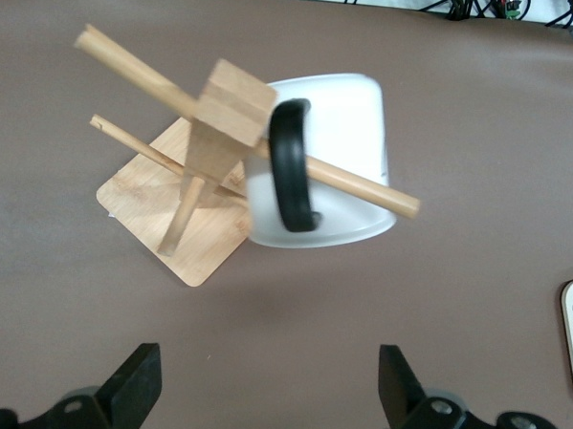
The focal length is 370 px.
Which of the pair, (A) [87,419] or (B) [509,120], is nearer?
(A) [87,419]

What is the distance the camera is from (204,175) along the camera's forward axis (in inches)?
8.18

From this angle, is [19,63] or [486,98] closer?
[19,63]

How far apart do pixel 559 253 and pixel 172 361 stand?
0.649 metres

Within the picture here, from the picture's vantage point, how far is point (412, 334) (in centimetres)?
54.0

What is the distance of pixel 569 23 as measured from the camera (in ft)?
2.164

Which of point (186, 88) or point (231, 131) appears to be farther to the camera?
point (186, 88)

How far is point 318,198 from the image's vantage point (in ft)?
0.576

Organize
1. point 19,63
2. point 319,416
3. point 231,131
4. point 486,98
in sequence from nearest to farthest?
point 231,131
point 19,63
point 319,416
point 486,98

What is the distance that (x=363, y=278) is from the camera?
1.716ft

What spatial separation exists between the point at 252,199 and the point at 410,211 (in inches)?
3.12

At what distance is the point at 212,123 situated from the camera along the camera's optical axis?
0.429 ft

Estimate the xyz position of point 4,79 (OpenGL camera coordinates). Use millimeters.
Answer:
(-310, 148, -415)

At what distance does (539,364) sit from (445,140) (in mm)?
410

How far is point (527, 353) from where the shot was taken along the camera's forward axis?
1.964ft

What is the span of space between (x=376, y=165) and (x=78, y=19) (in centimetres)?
43.6

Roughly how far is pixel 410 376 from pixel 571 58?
0.787 meters

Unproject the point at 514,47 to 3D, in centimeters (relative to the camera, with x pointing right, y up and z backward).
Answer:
(38.6, 28.4, -62.3)

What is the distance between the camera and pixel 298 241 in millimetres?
190

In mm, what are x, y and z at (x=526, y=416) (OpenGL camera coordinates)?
(65, -55, -97)

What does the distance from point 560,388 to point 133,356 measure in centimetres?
75.2

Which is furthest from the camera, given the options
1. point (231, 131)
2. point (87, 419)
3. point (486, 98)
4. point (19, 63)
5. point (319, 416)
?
point (486, 98)

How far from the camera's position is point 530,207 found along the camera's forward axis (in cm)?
61.6
